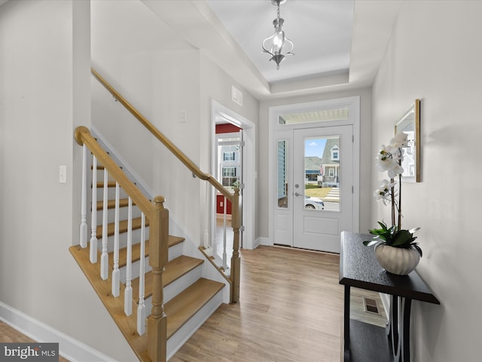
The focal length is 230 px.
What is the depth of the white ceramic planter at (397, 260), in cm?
117.3
